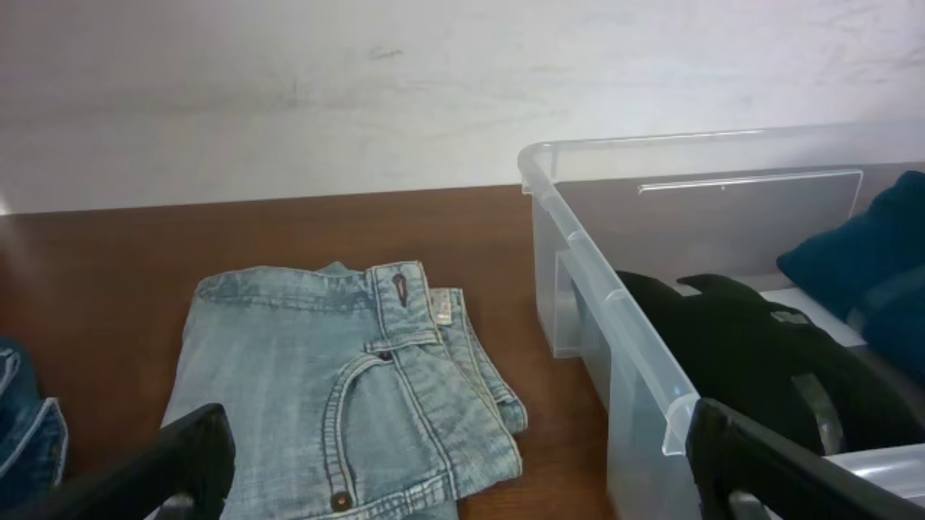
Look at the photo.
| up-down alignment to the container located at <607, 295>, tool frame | 2.5 cm down. |
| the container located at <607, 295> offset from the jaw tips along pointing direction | 9.6 cm. |
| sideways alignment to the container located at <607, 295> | 5.9 cm right. |
